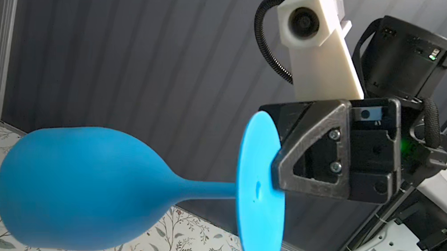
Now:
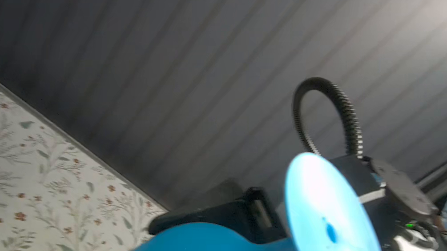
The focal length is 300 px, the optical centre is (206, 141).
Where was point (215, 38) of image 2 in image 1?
[203, 43]
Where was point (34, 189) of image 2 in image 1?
hidden
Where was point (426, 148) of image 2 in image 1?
[441, 90]
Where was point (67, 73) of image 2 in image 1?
[84, 111]
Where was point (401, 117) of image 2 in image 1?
hidden
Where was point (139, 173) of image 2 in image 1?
hidden
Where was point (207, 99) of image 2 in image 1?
[210, 100]
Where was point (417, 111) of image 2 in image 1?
hidden
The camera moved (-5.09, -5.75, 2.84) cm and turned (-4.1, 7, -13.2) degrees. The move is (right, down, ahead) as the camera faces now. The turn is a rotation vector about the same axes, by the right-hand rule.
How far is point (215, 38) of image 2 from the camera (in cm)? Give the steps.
Same point in image 1: (203, 43)
Lens distortion: small, but non-square pixels can throw off triangulation
Depth by eye ~ 60.8 cm
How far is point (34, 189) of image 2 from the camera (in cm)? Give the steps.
Same point in image 1: hidden, so can't triangulate
Depth by eye ~ 53.9 cm
